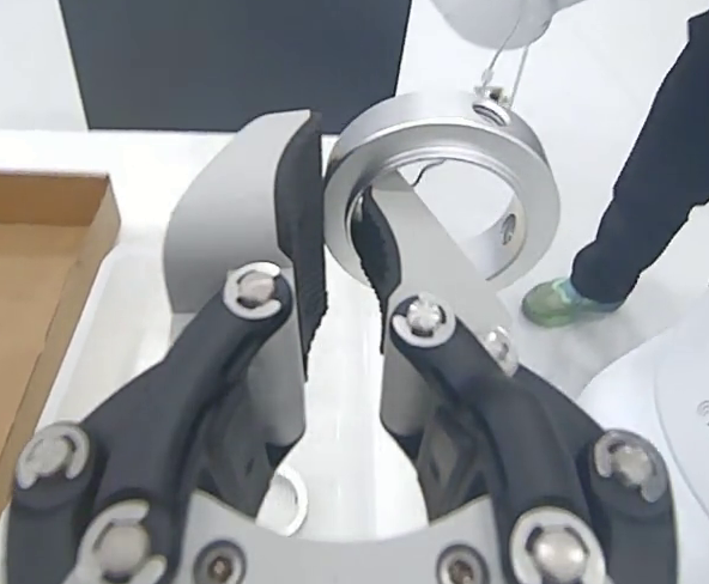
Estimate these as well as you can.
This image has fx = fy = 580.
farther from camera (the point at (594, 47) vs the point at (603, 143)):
The point at (594, 47)
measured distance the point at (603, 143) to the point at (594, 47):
82 centimeters
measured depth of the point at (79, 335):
44 centimeters
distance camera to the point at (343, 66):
123 centimeters
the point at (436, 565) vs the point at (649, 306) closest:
The point at (436, 565)
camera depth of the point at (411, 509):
44 centimeters
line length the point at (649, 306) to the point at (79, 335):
147 centimeters
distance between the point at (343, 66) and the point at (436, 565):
128 centimeters
